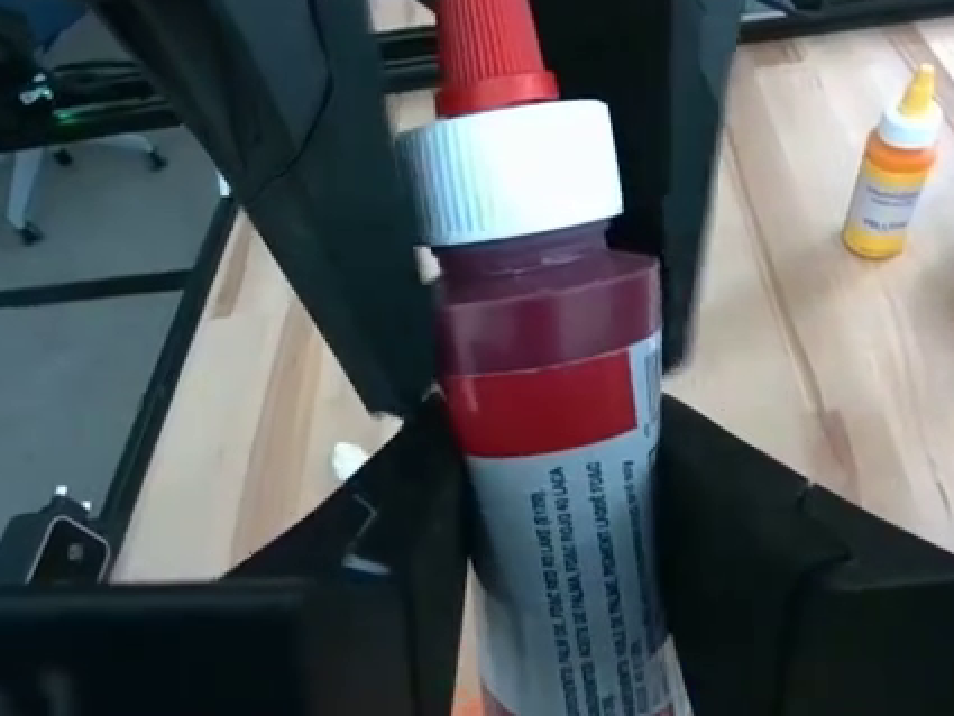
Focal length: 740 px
1. Which side is the small red bottle @ 551,299 on compared to the yellow bottle @ 899,158 in the image, right or left?
left
2. In camera depth, does carrying the yellow bottle @ 899,158 to the small red bottle @ 551,299 take it farther from the lens or closer to the lens?
closer
3. Going by the picture alone, is the small red bottle @ 551,299 up or down from the yellow bottle @ 899,158? One word.
down
